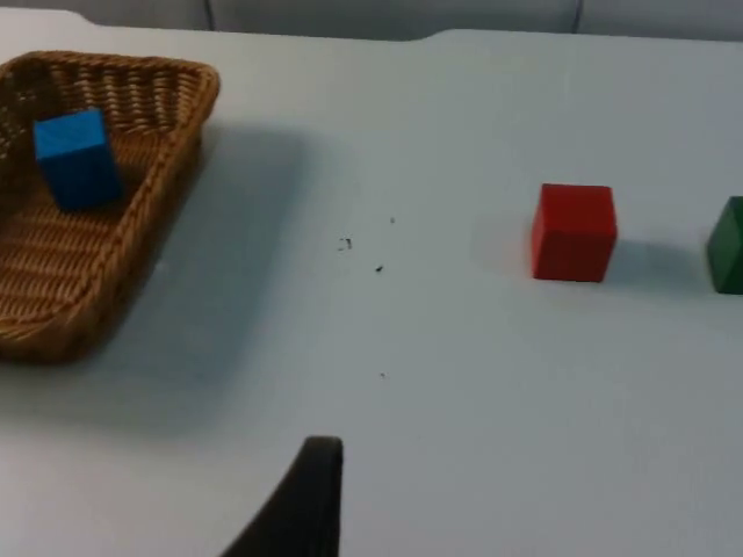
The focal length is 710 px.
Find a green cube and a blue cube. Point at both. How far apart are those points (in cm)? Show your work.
Green cube: pixel (729, 243), depth ≈ 49.8 cm
Blue cube: pixel (76, 158), depth ≈ 52.4 cm
Gap across the image ≈ 47.0 cm
Depth gap = 52.4 − 49.8 = 2.6 cm
Total distance = √(gap across the image² + depth gap²) = √(47.0² + 2.6²) = 47.1 cm
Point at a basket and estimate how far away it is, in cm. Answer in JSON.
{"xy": [174, 151], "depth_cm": 51.7}
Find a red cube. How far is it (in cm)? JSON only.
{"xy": [575, 231], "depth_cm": 47.6}
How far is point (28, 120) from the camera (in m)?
0.610
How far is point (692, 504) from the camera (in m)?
0.400
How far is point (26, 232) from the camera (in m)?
0.545
